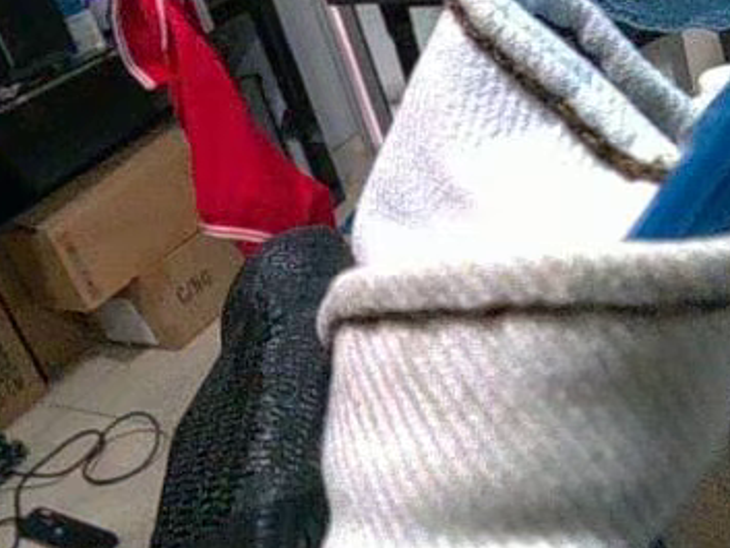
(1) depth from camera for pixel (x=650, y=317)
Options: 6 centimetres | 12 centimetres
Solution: 6 centimetres
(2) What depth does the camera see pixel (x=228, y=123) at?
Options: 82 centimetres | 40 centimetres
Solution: 82 centimetres
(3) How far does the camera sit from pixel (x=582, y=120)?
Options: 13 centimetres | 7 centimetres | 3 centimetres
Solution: 7 centimetres
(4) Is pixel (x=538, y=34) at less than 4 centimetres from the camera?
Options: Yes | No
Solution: No
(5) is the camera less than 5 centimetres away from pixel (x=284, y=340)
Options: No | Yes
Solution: No
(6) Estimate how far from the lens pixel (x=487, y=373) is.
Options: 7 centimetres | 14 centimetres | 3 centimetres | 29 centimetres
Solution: 7 centimetres
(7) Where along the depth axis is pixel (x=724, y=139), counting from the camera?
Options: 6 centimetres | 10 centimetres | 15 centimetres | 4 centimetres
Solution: 6 centimetres
